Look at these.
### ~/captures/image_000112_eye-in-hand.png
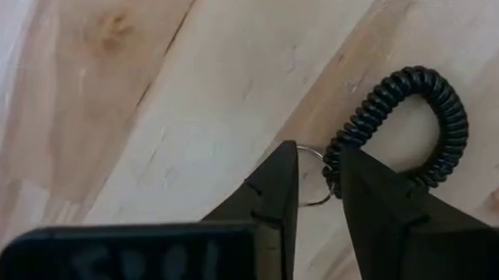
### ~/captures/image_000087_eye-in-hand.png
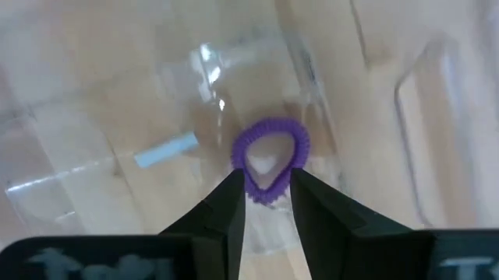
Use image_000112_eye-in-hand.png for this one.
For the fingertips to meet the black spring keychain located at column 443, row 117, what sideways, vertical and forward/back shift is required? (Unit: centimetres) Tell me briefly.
4.2 cm right, 1.0 cm up and 0.9 cm forward, gripper frame.
